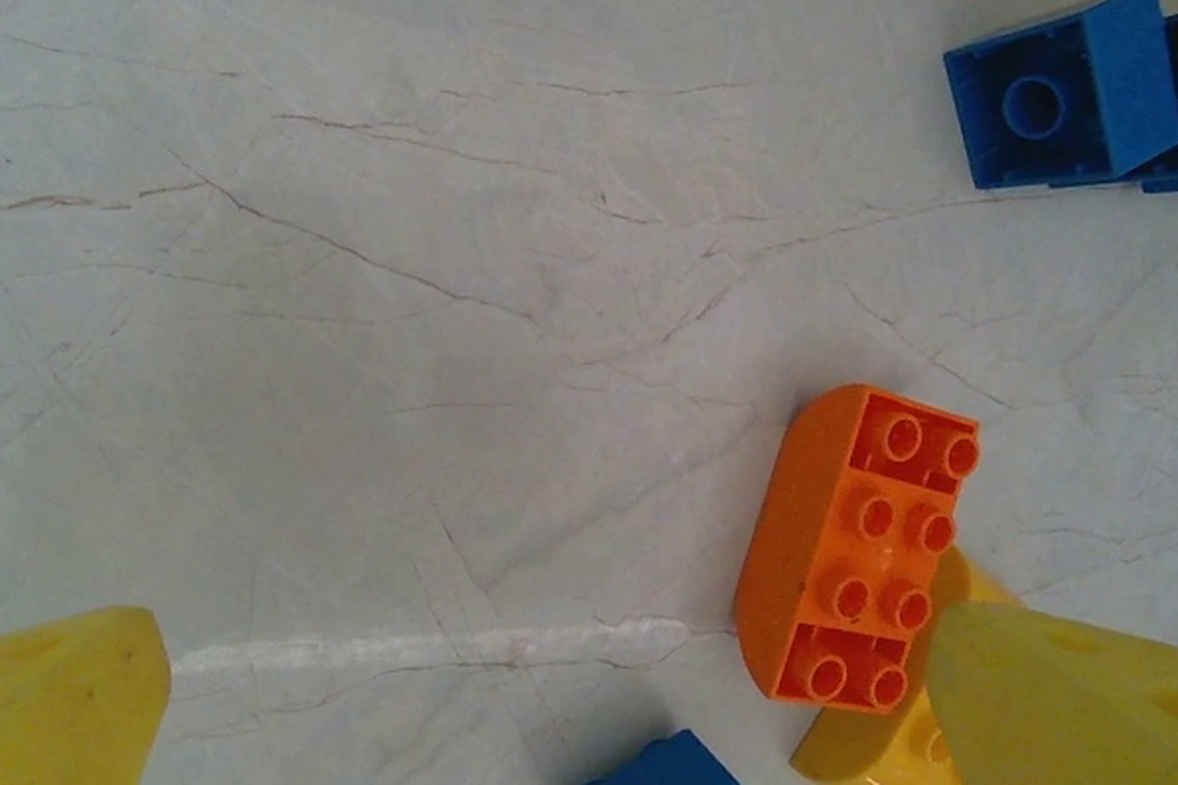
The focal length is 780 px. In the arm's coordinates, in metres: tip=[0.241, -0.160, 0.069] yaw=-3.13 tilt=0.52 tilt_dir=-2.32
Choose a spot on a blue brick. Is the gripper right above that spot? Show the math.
Blue brick: pixel (1066, 103)
Where the gripper would land: (439, 524)
Gap right in the image ≈ 0.120 m
Gap up in the image ≈ 0.078 m
Image right, in the arm's axes = (cos(yaw), sin(yaw)) = (cos(-3.13), sin(-3.13)) = (-1.000, -0.012)
Image up, in the arm's axes = (-sin(yaw), cos(yaw)) = (0.012, -1.000)
Move = gap right × image right + gap up × image up = 0.120 × (-1.000, -0.012) + 0.078 × (0.012, -1.000) = (-0.119, -0.079) m
Target = tip + move = (0.241, -0.160) + (-0.119, -0.079) = (0.122, -0.239) m
Distance to move = √((-0.119)² + (-0.079)²) = 0.143 m
Lined up (within 0.02 m)? 0.143 ≥ 0.02, so no
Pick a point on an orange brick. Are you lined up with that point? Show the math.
Orange brick: pixel (833, 602)
Where the gripper would land: (439, 524)
Gap right in the image ≈ 0.070 m
Gap up in the image ≈ -0.017 m
Image right, in the arm's axes = (cos(yaw), sin(yaw)) = (cos(-3.13), sin(-3.13)) = (-1.000, -0.012)
Image up, in the arm's axes = (-sin(yaw), cos(yaw)) = (0.012, -1.000)
Move = gap right × image right + gap up × image up = 0.070 × (-1.000, -0.012) + (-0.017) × (0.012, -1.000) = (-0.070, 0.016) m
Target = tip + move = (0.241, -0.160) + (-0.070, 0.016) = (0.171, -0.144) m
Distance to move = √((-0.070)² + 0.016²) = 0.072 m
Lined up (within 0.02 m)? 0.072 ≥ 0.02, so no
